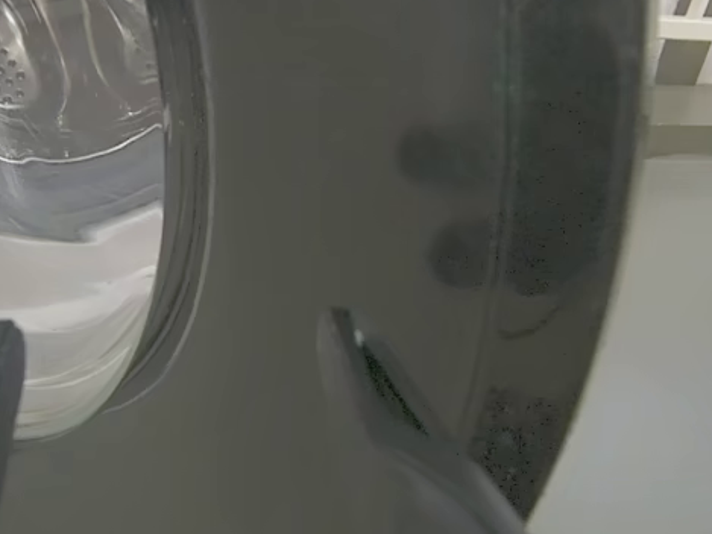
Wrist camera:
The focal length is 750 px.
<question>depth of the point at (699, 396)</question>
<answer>36.1 inches.</answer>
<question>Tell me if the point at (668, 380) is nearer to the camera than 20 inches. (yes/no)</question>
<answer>No.</answer>
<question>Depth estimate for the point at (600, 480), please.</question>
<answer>30.5 inches.</answer>
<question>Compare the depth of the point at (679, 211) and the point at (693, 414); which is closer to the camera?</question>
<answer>The point at (693, 414).</answer>
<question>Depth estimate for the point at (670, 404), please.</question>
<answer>35.1 inches.</answer>
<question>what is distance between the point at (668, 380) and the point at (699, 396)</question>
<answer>1.3 inches.</answer>
